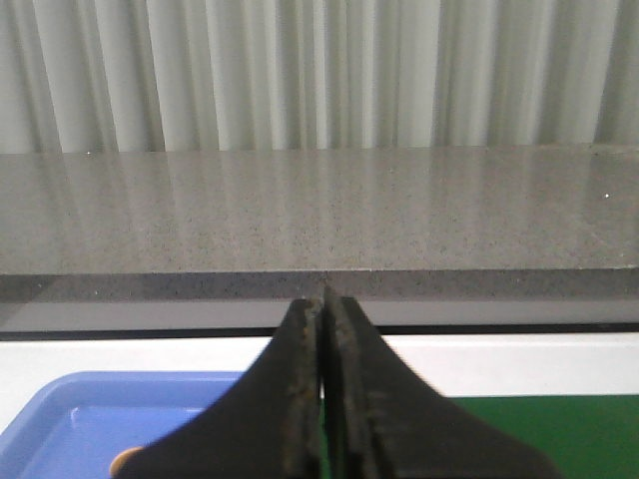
Depth to the spot at [330, 399], please. Use cm. No need to be exact. Return JSON.
Answer: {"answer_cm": 11}
Estimate depth: the spot at [255, 292]. Use cm. No need to be exact. Return JSON.
Answer: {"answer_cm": 59}
Find the depth of the spot at [427, 230]. Use cm. No need to be exact. Return JSON.
Answer: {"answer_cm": 68}
Say how far the spot at [582, 413] is from the spot at [255, 292]. Use cm. No need to be exact. Return JSON.
Answer: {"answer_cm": 36}
distance camera the spot at [442, 106]
Use cm. No need to be exact. Return JSON.
Answer: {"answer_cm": 107}
Estimate how far the spot at [342, 86] lies from the spot at [2, 357] in the physical scene. Use cm. No need to be exact. Return JSON.
Answer: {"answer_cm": 80}
Could you estimate how far the spot at [2, 357] is from the camera, in cm? No need to be exact. Return JSON.
Answer: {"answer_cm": 59}
Depth comparison between the spot at [582, 413] and the spot at [342, 86]: which is farther? Return JSON.
Answer: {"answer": "spot at [342, 86]"}
